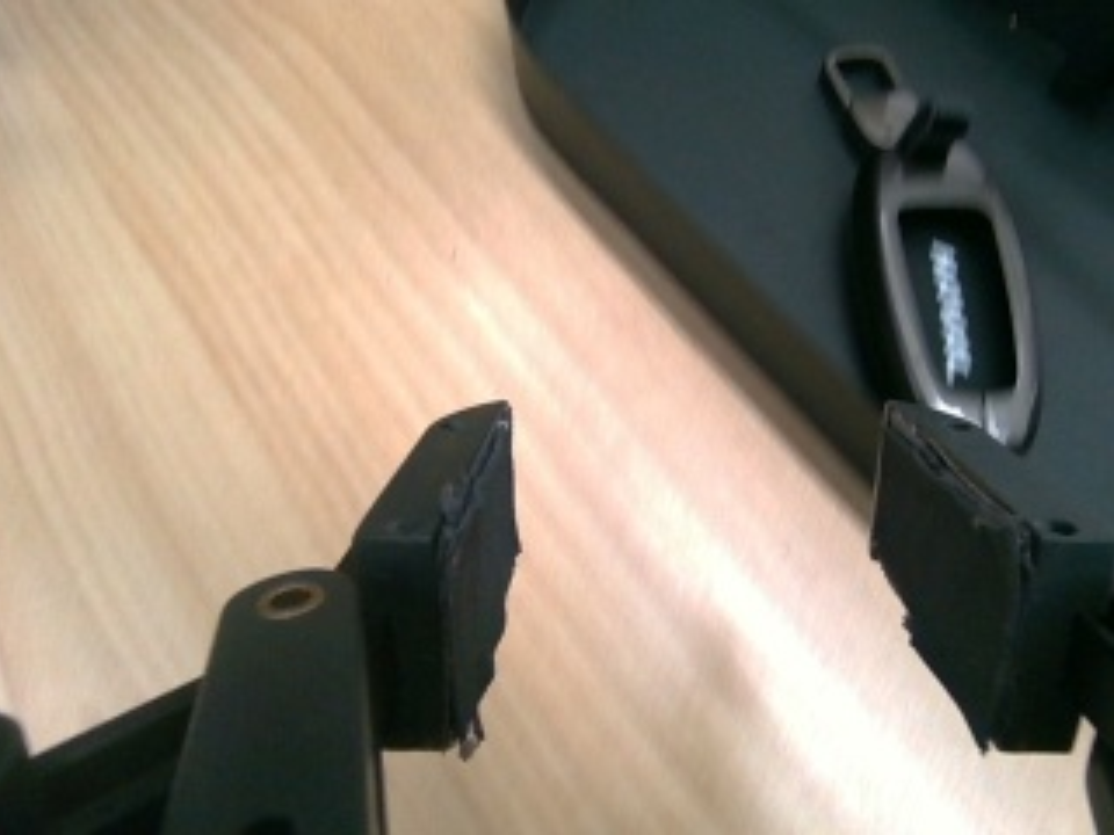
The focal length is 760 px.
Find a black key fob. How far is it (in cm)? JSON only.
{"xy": [945, 300], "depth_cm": 18.5}
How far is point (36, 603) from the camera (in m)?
0.167
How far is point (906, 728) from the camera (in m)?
0.159
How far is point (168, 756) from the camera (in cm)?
6.1
